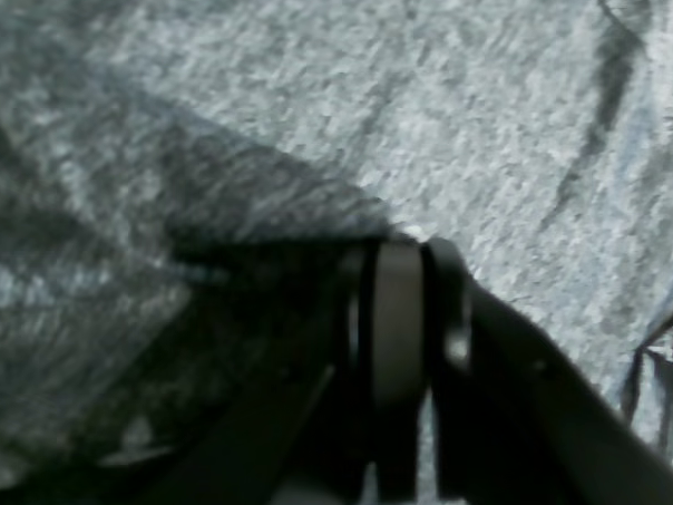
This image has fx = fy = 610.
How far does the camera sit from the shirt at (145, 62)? 17.3 centimeters.
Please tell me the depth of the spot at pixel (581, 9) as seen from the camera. 21.4 centimeters.
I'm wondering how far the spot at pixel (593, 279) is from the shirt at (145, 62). 15.7 centimeters.
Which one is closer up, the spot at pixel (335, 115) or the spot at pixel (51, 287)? The spot at pixel (51, 287).
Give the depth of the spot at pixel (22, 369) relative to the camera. 13.5 centimeters.
